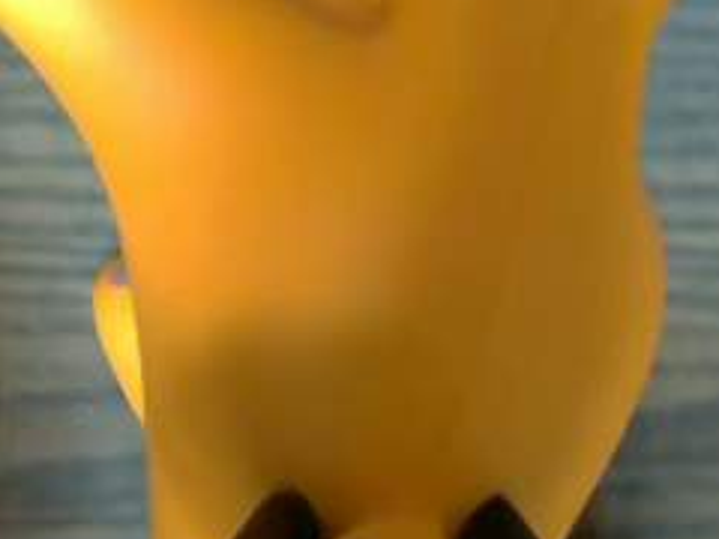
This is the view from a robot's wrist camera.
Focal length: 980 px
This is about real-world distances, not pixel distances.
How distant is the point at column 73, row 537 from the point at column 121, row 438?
~1.9cm
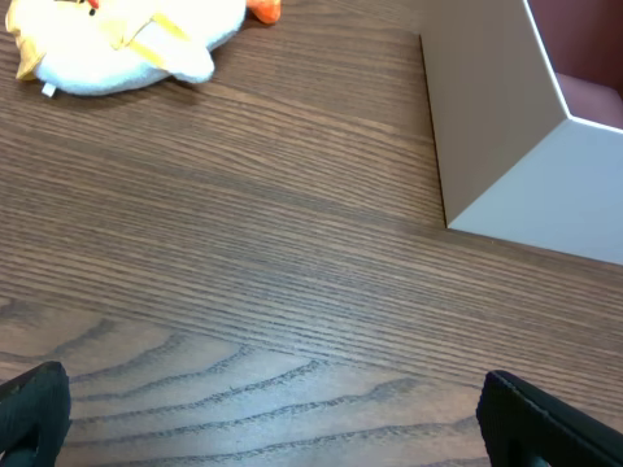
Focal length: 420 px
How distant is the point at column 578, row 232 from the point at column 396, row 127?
~12.3cm
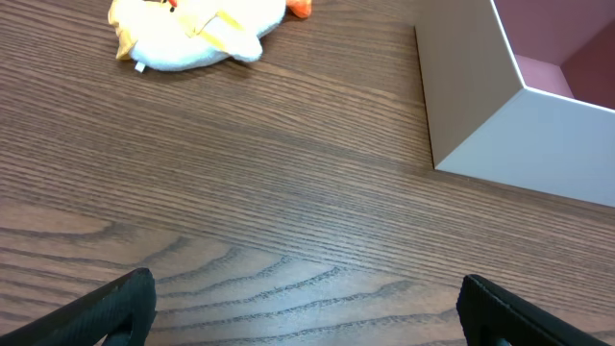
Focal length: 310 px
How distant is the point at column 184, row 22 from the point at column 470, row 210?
~24.7cm
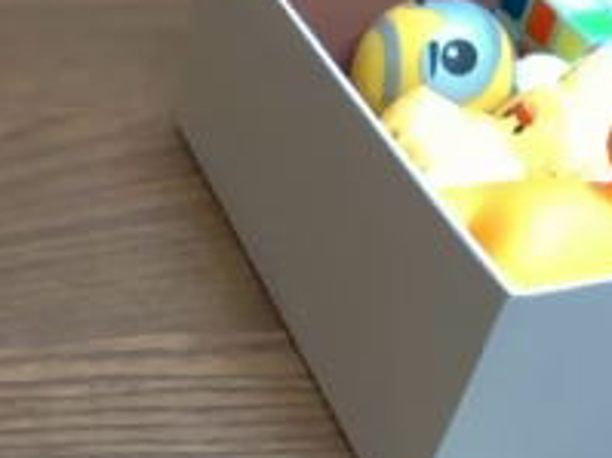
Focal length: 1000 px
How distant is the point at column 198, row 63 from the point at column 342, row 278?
~11.7cm
